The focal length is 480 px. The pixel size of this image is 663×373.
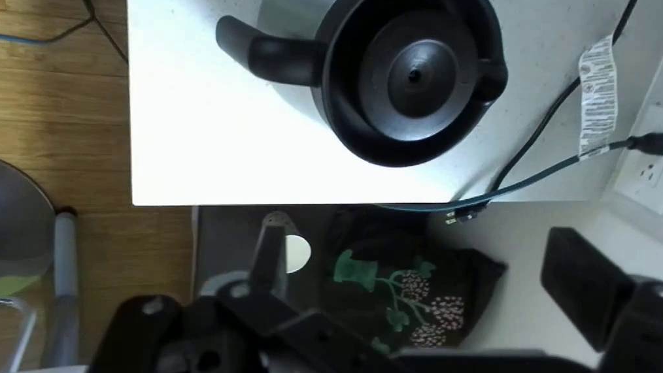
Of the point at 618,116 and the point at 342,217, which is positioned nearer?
the point at 618,116

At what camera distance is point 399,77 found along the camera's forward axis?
31.3 cm

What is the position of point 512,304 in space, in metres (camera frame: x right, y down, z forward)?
(0.324, 0.212, 0.864)

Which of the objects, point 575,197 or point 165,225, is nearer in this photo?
point 575,197

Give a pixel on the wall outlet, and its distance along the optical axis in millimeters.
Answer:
(658, 162), 597 millimeters

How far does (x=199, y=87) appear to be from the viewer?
446 mm

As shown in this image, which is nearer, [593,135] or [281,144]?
[281,144]

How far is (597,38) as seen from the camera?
56.4 centimetres

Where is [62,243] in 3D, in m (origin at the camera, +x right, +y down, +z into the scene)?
(-0.774, 0.166, 1.368)

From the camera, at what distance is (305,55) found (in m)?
0.297

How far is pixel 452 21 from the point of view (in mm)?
304

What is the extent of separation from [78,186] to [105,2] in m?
0.517

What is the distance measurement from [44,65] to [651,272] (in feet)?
4.401

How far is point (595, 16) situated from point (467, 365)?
57.8 centimetres

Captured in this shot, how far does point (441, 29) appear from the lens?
0.997 feet

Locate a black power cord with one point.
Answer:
[557, 104]

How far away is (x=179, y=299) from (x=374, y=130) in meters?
1.488

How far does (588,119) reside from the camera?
56.3 cm

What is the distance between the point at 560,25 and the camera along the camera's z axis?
542 mm
